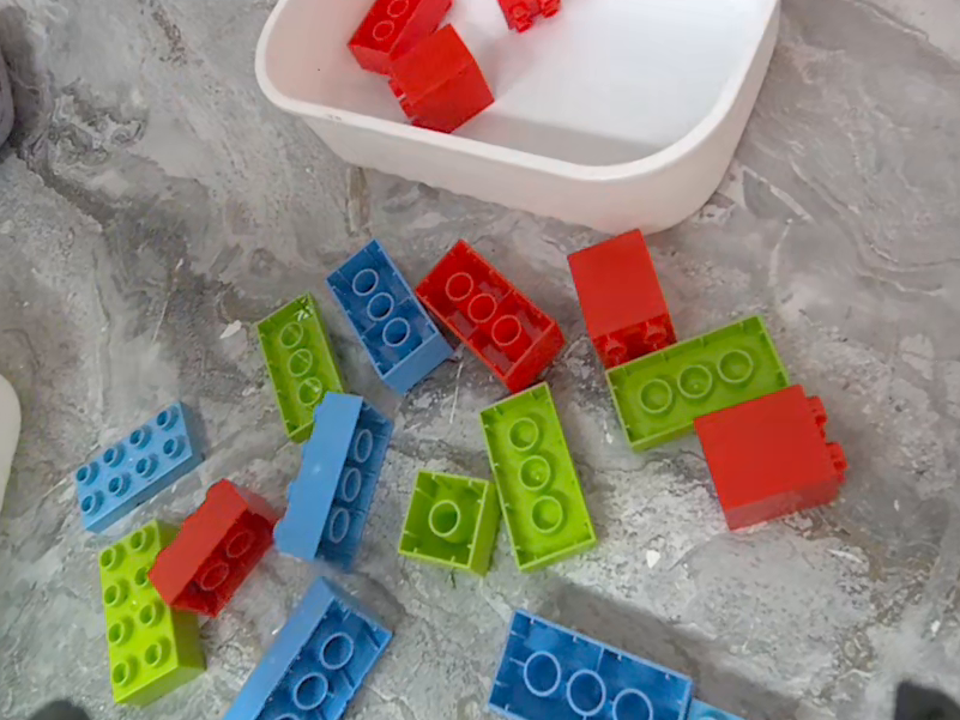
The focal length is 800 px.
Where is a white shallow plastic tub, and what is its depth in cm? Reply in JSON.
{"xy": [601, 140], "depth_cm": 38.8}
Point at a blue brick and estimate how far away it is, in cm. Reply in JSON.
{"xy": [313, 670], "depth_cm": 30.1}
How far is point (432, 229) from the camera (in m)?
0.405
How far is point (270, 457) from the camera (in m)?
0.379
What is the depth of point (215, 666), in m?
0.342
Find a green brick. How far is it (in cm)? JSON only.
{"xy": [529, 455], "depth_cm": 32.6}
